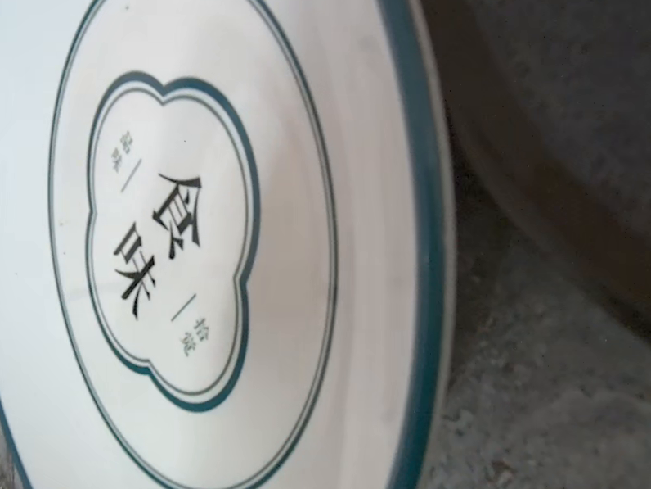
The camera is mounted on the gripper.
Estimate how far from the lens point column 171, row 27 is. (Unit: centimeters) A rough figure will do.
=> 13
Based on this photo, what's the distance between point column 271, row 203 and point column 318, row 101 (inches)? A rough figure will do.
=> 1
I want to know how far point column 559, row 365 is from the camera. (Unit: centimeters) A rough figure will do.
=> 8
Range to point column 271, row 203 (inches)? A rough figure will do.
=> 4
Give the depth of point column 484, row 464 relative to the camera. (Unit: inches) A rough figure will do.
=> 4
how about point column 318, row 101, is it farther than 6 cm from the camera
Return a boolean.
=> true
